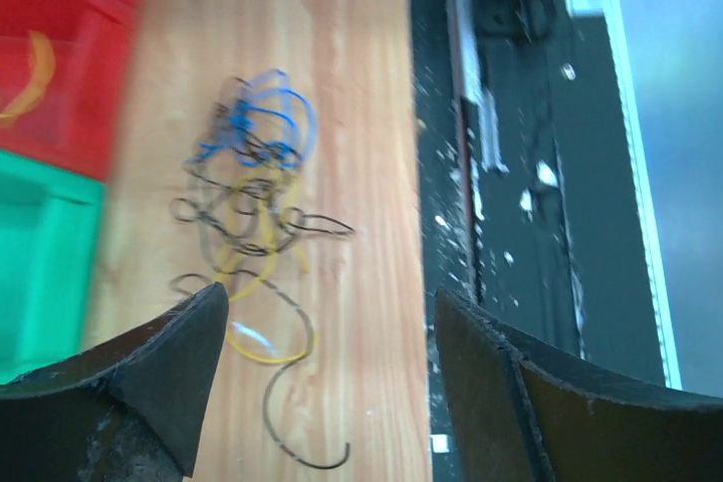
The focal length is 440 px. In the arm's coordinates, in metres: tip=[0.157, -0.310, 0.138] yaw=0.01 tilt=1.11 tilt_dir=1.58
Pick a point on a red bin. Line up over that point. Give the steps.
Red bin: pixel (60, 135)
Going straight down, the gripper lands at: (327, 316)
Offset right in the picture ≈ -0.154 m
Offset up in the picture ≈ 0.098 m
Picture right, in the arm's axes = (cos(yaw), sin(yaw)) = (cos(0.01), sin(0.01)) = (1.000, 0.010)
Picture up, in the arm's axes = (-sin(yaw), cos(yaw)) = (-0.010, 1.000)
Move = offset right × picture right + offset up × picture up = -0.154 × (1.000, 0.010) + 0.098 × (-0.010, 1.000) = (-0.155, 0.096) m
New position = tip + move = (0.157, -0.310) + (-0.155, 0.096) = (0.002, -0.214) m
Length of the move = √((-0.155)² + 0.096²) = 0.182 m
Lined up before moving (within 0.02 m)? 0.182 ≥ 0.02, so no
